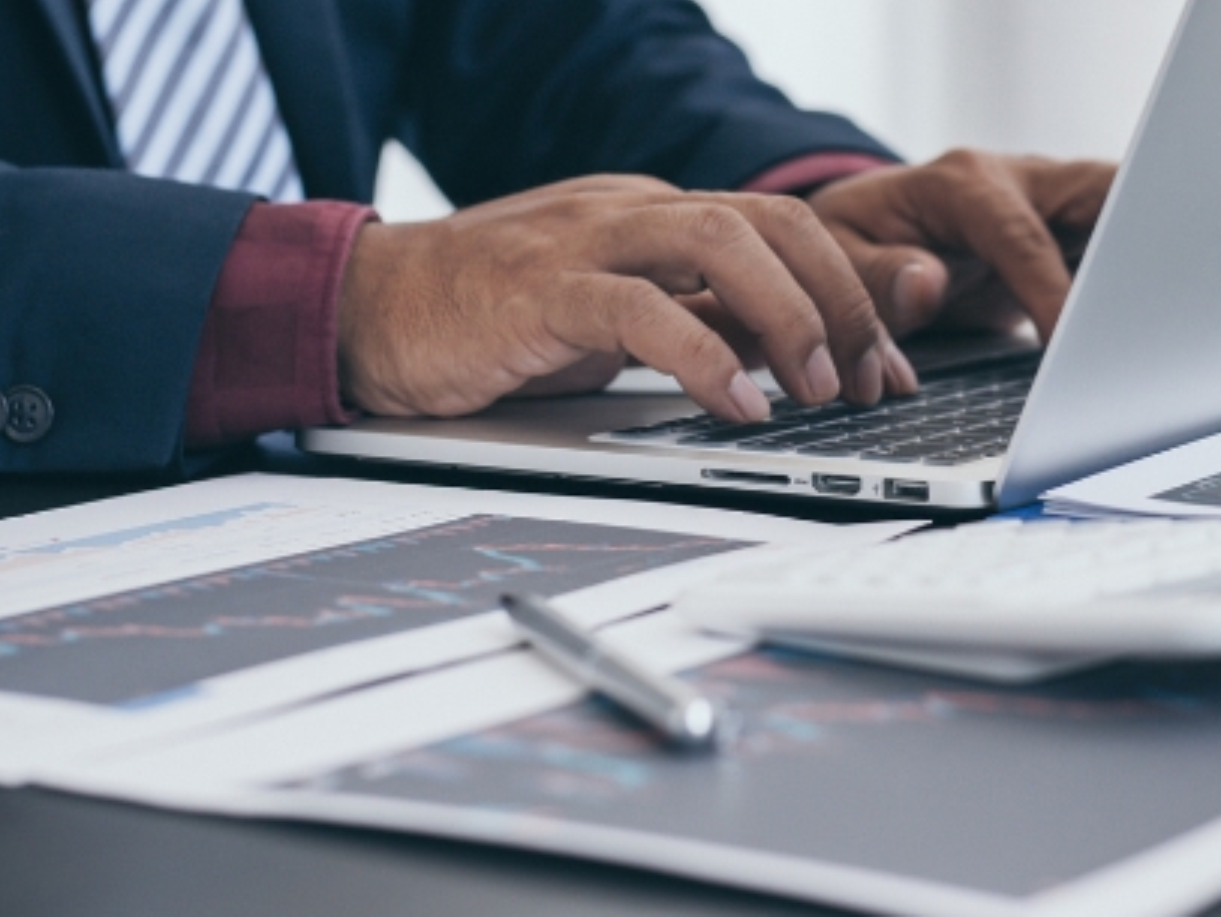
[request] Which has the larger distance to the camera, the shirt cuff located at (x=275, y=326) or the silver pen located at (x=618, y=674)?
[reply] shirt cuff
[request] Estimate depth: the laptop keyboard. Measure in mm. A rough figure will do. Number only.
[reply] 1099
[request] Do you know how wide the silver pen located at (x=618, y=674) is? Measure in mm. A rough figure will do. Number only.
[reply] 11
